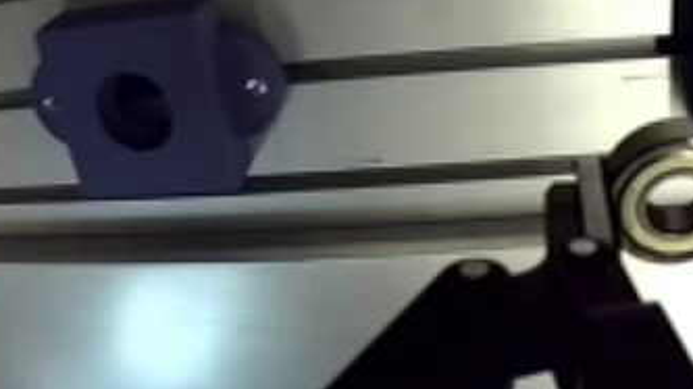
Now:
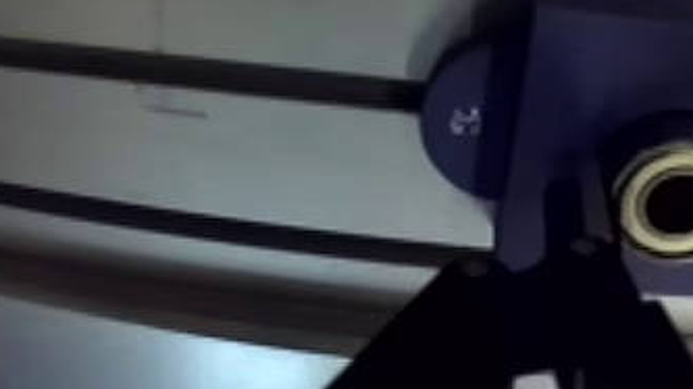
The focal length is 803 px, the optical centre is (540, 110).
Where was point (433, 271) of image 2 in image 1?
[91, 204]
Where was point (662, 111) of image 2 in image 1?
[112, 74]
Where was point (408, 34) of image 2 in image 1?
[23, 61]
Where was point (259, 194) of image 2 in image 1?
out of view
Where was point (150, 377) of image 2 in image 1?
out of view
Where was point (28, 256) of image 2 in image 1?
out of view
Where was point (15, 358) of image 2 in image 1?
out of view
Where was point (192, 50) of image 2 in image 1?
out of view
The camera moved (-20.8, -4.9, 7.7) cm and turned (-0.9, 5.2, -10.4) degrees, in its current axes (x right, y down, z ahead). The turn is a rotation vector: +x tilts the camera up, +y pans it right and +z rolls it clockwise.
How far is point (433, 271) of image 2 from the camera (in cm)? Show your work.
Same point in image 1: (91, 204)
Lens distortion: too large to triangulate
Depth ≈ 22.8 cm
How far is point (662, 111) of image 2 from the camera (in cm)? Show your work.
Same point in image 1: (112, 74)
Lens distortion: too large to triangulate
Depth ≈ 17.9 cm
